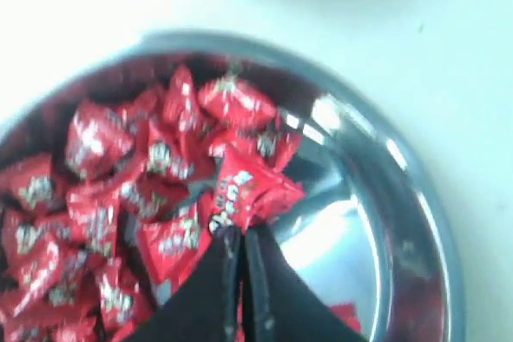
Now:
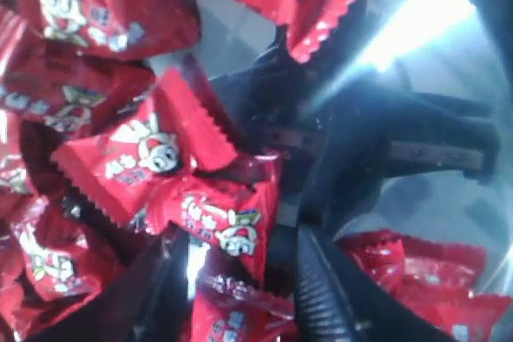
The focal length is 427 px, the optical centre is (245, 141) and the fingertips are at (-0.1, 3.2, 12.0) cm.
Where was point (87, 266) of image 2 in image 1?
[137, 304]
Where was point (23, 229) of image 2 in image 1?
[102, 279]
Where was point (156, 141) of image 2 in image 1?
[195, 227]
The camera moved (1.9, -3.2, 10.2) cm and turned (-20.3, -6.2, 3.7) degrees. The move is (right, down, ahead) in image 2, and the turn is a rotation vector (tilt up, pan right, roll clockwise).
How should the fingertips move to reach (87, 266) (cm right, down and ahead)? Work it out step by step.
Same point in image 1: (137, 304)
Lens distortion: small
With the camera's turn undone = (137, 304) rotated by (20.3, 6.2, -3.7) degrees = (196, 148)
Shift in y = 148 − 266 = -118 px
Pixels from centre = 148 − 141 = 7 px
Depth = (focal length × move down − pixels from centre × move ahead) / shift = (427 × (-3.2) − 7 × 10.2) / (-118) = (-1366.4 − 71.4) / (-118) = -1437.8 / (-118) = 12.2 cm
Right of the camera = (x − centre x) × depth / focal length = (87 − 245) × 12.2 / 427 = -4.5 cm
Down from the camera = (y − centre y) × depth / focal length = (266 − 141) × 12.2 / 427 = 3.6 cm
From the fingertips = (right, down, depth) − fingertips = (-4.5, 3.6, 12.2) − (-0.1, 3.2, 12.0) = (-4.4, 0.4, 0.2) cm
If I closed now, would that point be between the fingertips? maybe
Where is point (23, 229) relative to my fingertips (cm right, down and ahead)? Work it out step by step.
Same point in image 1: (102, 279)
Lens distortion: small
With the camera's turn undone = (102, 279) rotated by (20.3, 6.2, -3.7) degrees = (162, 128)
Shift in x = 162 − 23 = 139 px
Pixels from centre = 162 − 245 = -83 px
Depth = (focal length × move right − pixels from centre × move ahead) / shift = (427 × 1.9 − (-83) × 10.2) / 139 = (811.3 − (-846.6)) / 139 = 1657.9 / 139 = 11.9 cm
Right of the camera = (x − centre x) × depth / focal length = (23 − 245) × 11.9 / 427 = -6.2 cm
Down from the camera = (y − centre y) × depth / focal length = (229 − 141) × 11.9 / 427 = 2.5 cm
From the fingertips = (right, down, depth) − fingertips = (-6.2, 2.5, 11.9) − (-0.1, 3.2, 12.0) = (-6.1, -0.7, -0.1) cm
If I closed now, would that point be between the fingertips? no
